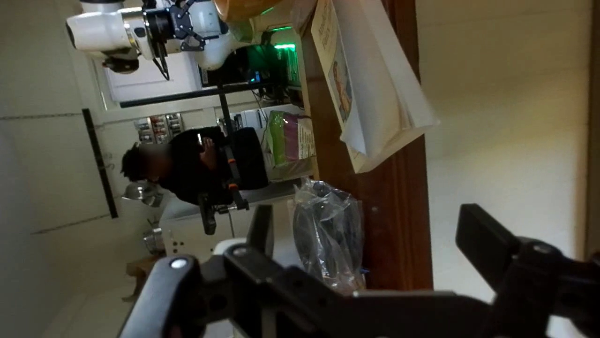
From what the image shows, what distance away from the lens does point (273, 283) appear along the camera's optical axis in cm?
9.1

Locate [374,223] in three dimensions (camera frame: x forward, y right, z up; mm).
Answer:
(429, 91, -65)

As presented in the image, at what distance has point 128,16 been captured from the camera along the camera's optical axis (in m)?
0.818

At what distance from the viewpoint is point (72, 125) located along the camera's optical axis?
2695mm

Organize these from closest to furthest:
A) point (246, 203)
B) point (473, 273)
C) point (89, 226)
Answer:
point (473, 273)
point (246, 203)
point (89, 226)

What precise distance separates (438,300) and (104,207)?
3.169 m

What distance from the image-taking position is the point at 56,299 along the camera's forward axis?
2.645 metres

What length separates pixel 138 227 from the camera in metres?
2.870

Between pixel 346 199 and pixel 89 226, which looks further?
pixel 89 226

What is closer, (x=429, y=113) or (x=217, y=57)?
(x=429, y=113)

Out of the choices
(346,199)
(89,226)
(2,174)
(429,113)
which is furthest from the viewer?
(89,226)

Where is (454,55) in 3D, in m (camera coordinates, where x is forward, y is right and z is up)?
(0.432, 0.191, 0.145)

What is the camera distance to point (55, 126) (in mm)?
2660

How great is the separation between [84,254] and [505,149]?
313.6cm

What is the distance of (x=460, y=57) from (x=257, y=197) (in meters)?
2.201

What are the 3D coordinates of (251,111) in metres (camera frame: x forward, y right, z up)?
(2.670, -0.390, 0.470)

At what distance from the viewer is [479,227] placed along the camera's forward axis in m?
0.140

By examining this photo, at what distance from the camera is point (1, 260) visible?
2191 mm

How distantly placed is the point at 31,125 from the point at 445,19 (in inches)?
123.34

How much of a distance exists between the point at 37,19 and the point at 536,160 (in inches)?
130.95

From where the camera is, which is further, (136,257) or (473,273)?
(136,257)

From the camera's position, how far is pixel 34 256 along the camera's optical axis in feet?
8.262

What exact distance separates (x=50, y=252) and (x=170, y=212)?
1.101m
